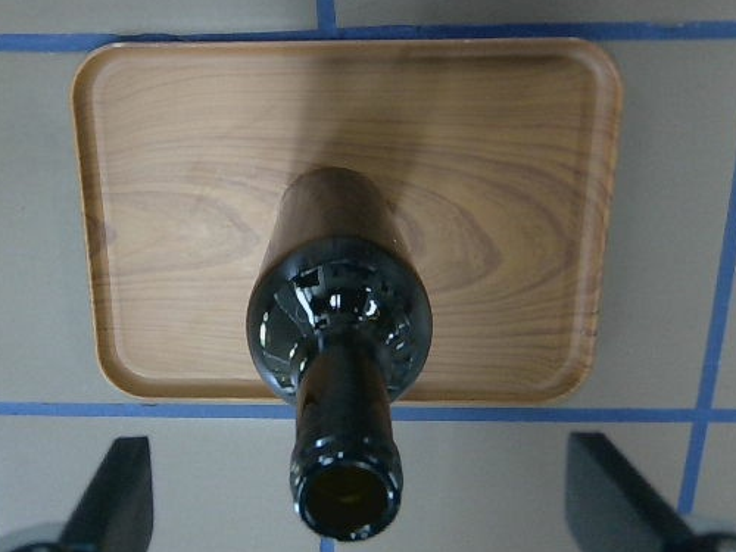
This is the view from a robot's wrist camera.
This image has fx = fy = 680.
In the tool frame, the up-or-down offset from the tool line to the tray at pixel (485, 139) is seventy millimetres up.
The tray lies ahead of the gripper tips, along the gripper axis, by two hundred forty-nine millimetres.
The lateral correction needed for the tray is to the right.
